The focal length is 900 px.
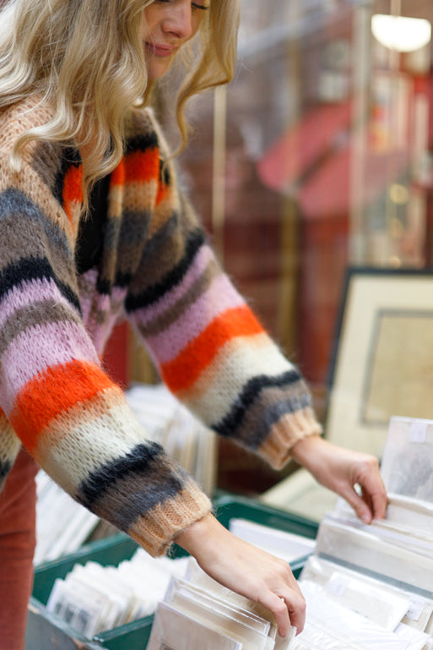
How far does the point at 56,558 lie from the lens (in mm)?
2033

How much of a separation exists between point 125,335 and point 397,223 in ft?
7.33

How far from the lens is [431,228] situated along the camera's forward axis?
3533 mm

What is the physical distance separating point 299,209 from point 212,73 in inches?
127

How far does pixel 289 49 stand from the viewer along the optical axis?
471 centimetres

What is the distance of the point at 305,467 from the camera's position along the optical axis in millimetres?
1487

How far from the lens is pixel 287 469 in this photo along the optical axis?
2588mm

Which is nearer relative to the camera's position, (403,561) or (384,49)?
(403,561)

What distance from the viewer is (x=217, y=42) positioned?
1.43 m

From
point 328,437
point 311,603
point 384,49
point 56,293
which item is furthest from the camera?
point 384,49

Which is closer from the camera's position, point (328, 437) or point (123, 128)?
point (123, 128)

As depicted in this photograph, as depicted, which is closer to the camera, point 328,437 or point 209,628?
point 209,628

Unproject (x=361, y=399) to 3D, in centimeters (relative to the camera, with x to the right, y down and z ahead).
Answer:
(43, 22, 263)

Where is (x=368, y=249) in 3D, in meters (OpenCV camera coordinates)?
(0.78, -0.39, 4.62)

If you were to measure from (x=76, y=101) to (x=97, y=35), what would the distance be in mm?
92

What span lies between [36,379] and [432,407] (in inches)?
60.8

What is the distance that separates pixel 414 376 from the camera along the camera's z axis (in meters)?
2.52

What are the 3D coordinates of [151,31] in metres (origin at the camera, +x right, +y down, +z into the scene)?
(-0.09, -0.40, 1.25)

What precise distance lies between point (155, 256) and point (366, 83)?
3.35 metres

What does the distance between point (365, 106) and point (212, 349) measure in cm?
349

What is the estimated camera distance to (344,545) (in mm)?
1414

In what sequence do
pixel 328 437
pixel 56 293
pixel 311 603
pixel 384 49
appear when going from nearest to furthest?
pixel 56 293 < pixel 311 603 < pixel 328 437 < pixel 384 49

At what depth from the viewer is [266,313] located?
4361mm
